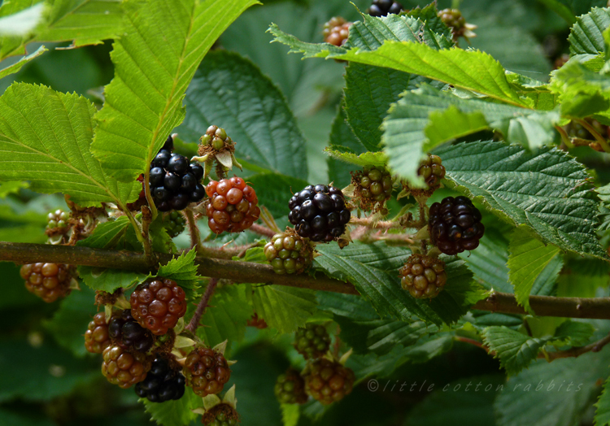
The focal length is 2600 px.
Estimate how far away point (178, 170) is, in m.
0.742
